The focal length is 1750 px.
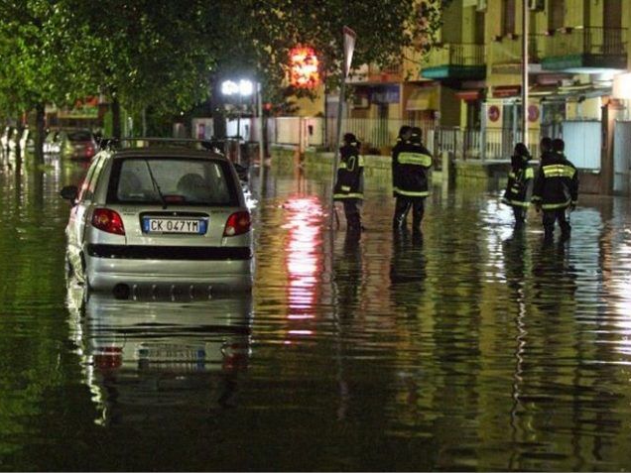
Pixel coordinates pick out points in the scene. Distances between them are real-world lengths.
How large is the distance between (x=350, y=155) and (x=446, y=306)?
1008cm

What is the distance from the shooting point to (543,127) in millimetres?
45626

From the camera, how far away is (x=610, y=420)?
9.52m

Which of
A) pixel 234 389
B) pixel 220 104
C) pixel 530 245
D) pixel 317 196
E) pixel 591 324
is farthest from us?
pixel 317 196

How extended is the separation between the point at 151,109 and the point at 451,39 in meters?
11.0

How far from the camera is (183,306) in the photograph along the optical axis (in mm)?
14865

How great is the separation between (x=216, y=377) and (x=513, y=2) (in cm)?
4740

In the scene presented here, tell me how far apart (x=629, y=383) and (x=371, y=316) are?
3995 millimetres

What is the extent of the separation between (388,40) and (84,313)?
18.2 m

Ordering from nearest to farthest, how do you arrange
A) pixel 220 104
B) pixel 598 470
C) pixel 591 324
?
pixel 598 470 < pixel 591 324 < pixel 220 104

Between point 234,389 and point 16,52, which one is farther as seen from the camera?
point 16,52

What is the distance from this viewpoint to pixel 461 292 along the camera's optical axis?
16.9m

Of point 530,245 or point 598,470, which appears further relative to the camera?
point 530,245

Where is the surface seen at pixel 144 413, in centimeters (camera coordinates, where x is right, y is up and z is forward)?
(-93, -96, 950)

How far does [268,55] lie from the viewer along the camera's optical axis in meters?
31.5

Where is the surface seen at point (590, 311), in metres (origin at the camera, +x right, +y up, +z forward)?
(2.40, -0.66, 15.22)

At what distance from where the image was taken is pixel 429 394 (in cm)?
1038

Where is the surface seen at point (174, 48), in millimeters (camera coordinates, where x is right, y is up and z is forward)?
(-2382, 3176, 29450)

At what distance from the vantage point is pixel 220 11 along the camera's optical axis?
2896cm

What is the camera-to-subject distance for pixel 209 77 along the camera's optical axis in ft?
103

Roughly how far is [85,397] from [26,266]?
9.30 meters

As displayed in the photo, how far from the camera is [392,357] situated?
39.4ft

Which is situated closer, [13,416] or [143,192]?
[13,416]
